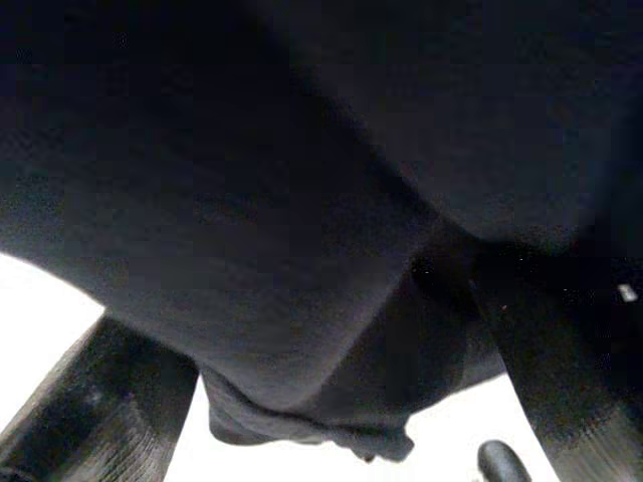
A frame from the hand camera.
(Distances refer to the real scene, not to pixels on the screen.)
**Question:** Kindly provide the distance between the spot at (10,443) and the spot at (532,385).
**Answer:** 8.0 centimetres

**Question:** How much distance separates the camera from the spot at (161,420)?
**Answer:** 6.9 centimetres

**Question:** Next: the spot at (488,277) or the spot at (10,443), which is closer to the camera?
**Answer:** the spot at (10,443)

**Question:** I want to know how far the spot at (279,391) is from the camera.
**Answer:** 7.3 centimetres

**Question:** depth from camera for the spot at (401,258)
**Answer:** 6.8 centimetres

